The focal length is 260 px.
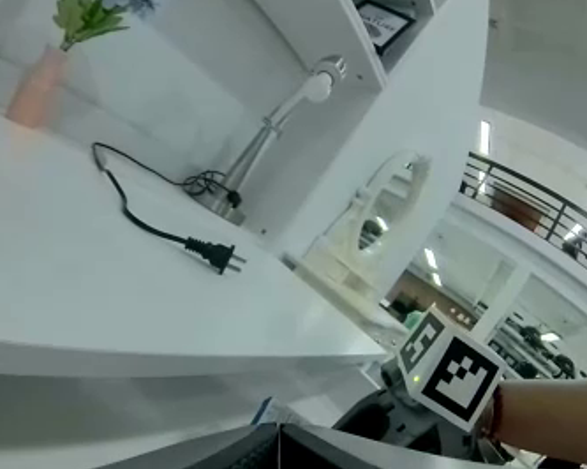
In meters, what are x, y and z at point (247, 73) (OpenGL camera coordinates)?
(-0.110, 0.418, -0.656)

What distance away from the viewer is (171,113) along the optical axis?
1.893 ft

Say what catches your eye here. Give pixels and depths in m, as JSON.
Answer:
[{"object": "lamp", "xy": [319, 85], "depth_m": 0.477}]

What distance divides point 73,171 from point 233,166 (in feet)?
1.300

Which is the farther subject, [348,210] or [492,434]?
[348,210]

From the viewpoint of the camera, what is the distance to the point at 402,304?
5068 mm

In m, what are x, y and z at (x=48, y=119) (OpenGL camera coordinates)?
(-0.452, 0.247, -0.392)

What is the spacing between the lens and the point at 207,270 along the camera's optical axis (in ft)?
0.768

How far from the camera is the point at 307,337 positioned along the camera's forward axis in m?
0.240

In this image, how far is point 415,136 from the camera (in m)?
1.288

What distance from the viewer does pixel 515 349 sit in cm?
274.3

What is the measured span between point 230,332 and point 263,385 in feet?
0.757

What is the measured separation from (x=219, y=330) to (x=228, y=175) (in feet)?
1.711

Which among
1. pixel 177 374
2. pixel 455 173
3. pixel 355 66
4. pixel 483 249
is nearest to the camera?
pixel 177 374

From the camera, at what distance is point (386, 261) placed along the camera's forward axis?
1738 millimetres

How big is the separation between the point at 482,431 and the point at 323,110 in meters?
0.744

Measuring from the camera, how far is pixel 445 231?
4043mm

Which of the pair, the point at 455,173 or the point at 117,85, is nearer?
the point at 117,85
